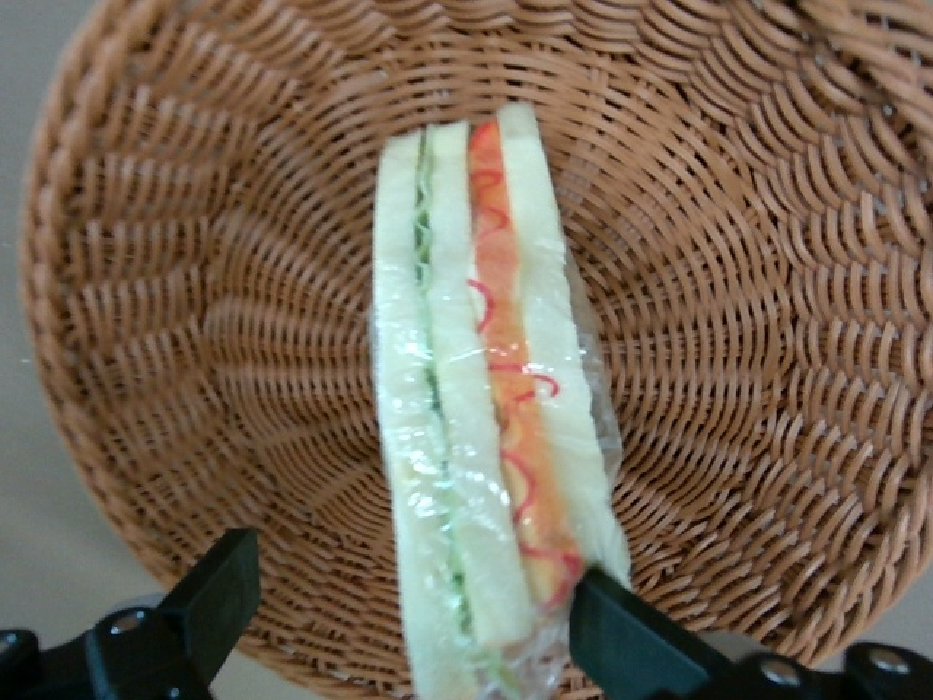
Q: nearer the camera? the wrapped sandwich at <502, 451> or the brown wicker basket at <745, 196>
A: wrapped sandwich
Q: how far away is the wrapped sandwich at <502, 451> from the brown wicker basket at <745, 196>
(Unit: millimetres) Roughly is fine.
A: 121
